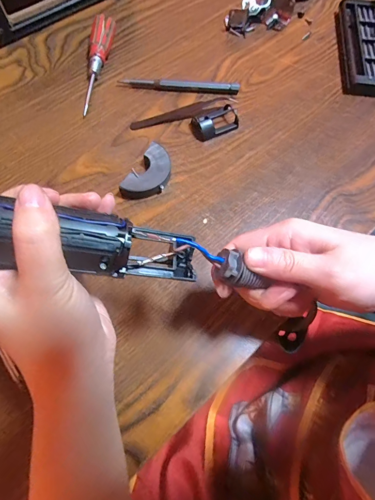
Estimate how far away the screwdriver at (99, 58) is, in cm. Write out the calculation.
Opposite edges: (108, 17), (83, 117)
Physical span parallel to the image plane: about 12.0 cm
Apparent span = sqrt((108 - 83)^2 + (117 - 17)^2) = 103 px
Focal length: about 310 px
Depth = focal length * physical span / apparent span = 310 * 12.0 / 103 = 36.1 cm
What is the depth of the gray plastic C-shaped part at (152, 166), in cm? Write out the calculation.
Opposite edges: (163, 147), (124, 198)
Physical span parallel to the image plane: about 6.3 cm
Apparent span = sqrt((163 - 124)^2 + (198 - 147)^2) = 64 px
Depth = focal length * physical span / apparent span = 310 * 6.3 / 64 = 30.5 cm
